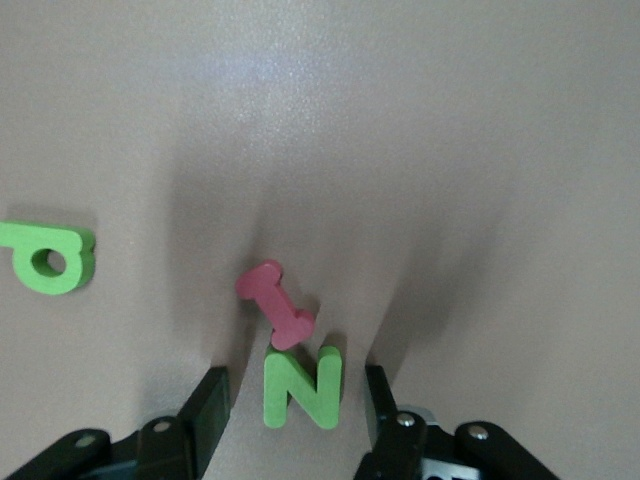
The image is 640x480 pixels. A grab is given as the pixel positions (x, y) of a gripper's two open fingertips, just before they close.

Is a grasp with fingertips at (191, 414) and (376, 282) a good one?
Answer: No

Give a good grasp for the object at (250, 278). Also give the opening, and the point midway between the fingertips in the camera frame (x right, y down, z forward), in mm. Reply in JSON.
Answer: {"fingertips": [[232, 354], [364, 333]], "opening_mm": 51, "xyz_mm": [-9, 39, 148]}

